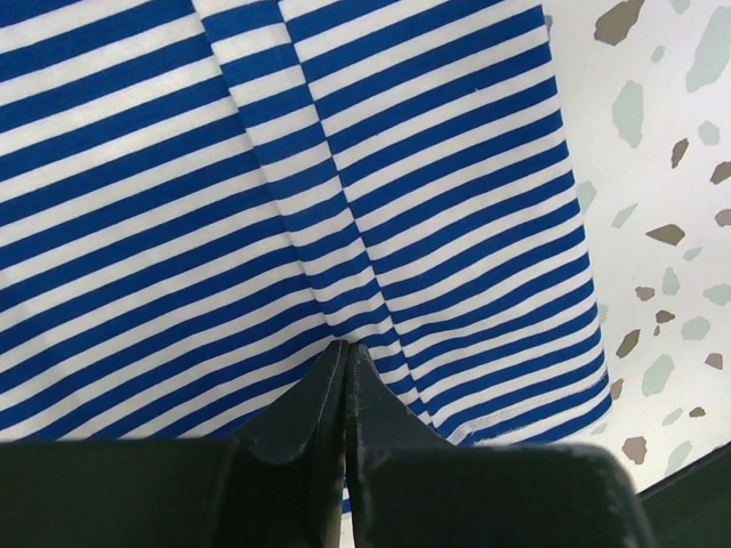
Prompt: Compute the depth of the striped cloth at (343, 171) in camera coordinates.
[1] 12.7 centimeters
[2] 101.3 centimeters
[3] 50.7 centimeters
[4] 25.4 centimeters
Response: 1

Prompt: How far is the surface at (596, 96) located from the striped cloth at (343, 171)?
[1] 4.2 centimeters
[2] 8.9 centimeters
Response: 2

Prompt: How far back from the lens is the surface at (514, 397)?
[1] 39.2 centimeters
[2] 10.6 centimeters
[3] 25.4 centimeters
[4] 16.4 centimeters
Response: 4

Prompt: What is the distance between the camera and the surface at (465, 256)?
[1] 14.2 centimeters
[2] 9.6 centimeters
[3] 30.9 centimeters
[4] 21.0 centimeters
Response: 1

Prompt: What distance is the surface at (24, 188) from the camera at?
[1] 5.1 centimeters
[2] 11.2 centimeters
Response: 2

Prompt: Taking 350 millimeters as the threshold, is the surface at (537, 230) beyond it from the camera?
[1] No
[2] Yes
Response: 1

